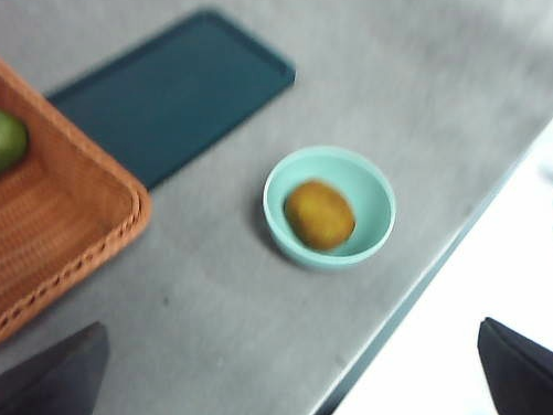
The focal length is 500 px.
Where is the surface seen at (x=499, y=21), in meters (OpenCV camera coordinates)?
(0.319, -0.266, 0.712)

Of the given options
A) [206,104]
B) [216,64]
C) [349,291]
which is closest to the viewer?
[349,291]

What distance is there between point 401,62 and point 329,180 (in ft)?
0.785

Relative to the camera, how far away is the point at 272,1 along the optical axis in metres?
0.683

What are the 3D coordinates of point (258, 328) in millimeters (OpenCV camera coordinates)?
(-15, 105, 435)

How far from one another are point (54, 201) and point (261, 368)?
0.243m

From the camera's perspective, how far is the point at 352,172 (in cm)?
49.2

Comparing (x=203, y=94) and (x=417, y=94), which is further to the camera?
(x=417, y=94)

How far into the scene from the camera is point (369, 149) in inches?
22.08

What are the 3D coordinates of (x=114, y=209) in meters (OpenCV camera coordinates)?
(-0.141, 0.002, 0.443)

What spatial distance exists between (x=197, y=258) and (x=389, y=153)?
246 millimetres

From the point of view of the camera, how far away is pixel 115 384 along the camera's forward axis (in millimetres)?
398

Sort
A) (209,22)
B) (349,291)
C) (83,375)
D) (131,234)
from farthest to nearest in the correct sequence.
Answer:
(209,22)
(349,291)
(131,234)
(83,375)

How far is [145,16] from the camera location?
64.1 centimetres

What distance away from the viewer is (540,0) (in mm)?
752

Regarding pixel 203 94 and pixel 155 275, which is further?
pixel 203 94

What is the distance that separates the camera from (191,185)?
0.509m

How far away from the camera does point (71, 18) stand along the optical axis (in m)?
0.625

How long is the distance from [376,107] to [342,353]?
0.996 ft

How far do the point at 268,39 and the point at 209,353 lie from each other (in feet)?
1.332

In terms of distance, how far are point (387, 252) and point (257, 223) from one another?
132 mm

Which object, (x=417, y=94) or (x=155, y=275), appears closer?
(x=155, y=275)

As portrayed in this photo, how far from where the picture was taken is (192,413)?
392mm
